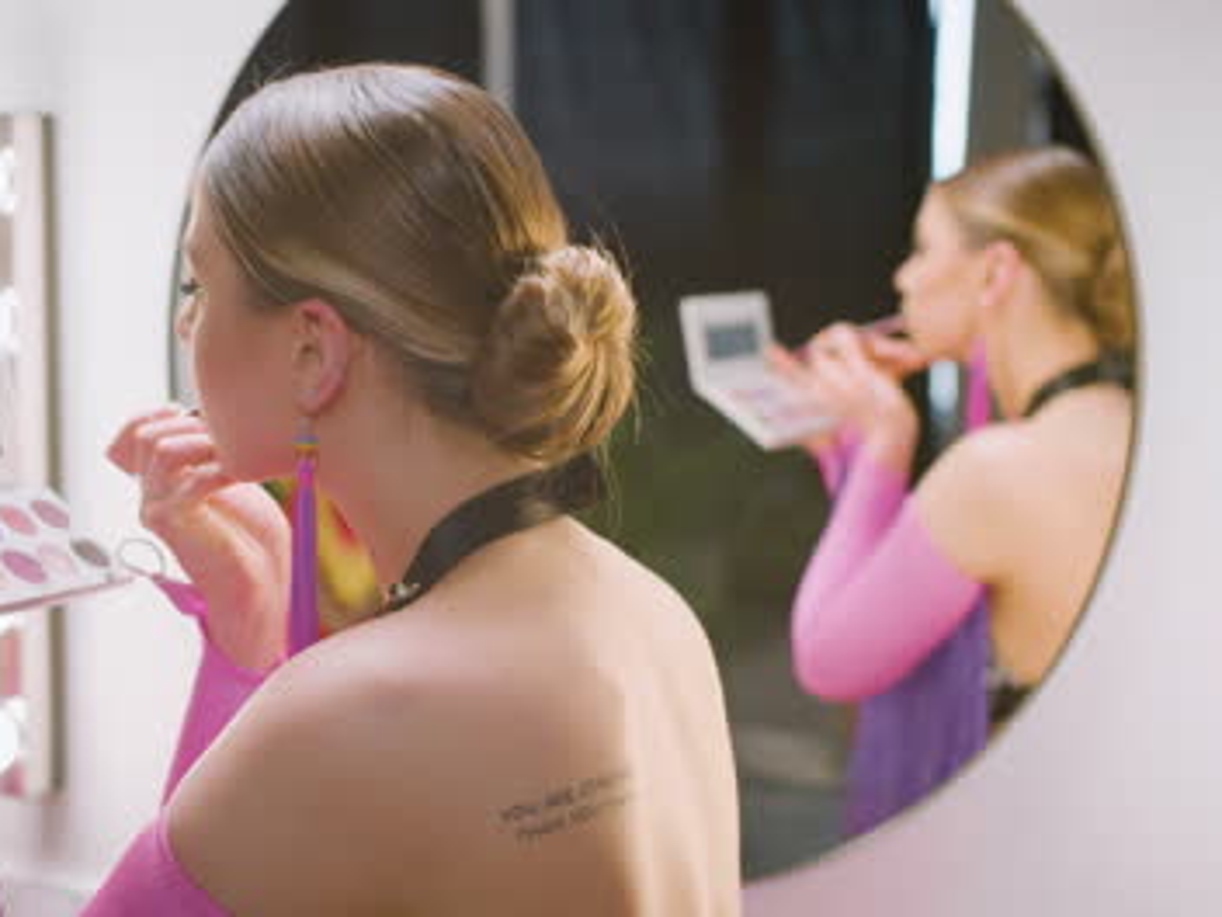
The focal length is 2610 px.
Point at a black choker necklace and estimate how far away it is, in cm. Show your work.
Pixel: (498, 522)
Edge pixels: (383, 606), (595, 463)
Apparent span = √((595 - 383)² + (606 - 463)²) = 256 px
True span ≈ 11.9 cm
Depth = focal length · true span / apparent span = 2610 · 11.9 / 256 = 121.3 cm
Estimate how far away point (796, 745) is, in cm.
168.5
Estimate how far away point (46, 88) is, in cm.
196.0
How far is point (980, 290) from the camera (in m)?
1.621
